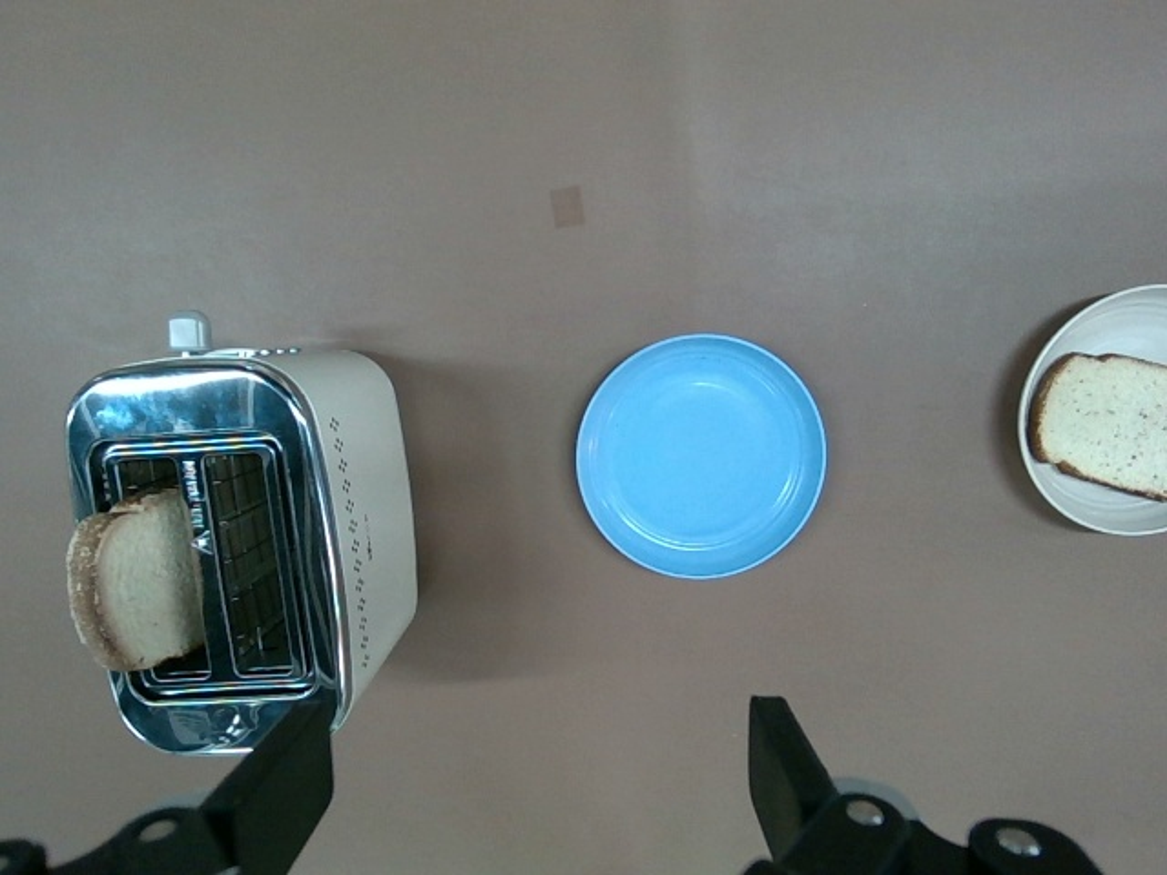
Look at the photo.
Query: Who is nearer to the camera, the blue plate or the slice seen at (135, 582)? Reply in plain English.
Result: The slice is the nearer one.
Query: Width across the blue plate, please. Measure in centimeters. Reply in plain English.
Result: I'd put it at 19.9cm.
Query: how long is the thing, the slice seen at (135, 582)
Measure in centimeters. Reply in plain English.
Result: Estimated 9.6cm.
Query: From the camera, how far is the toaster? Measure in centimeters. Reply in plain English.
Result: I'd say 40.8cm.
